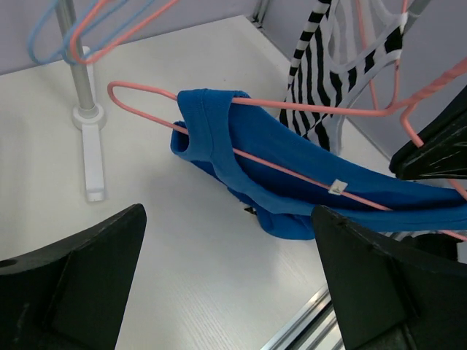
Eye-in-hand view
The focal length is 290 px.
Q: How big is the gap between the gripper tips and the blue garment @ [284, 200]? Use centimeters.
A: around 17.0 centimetres
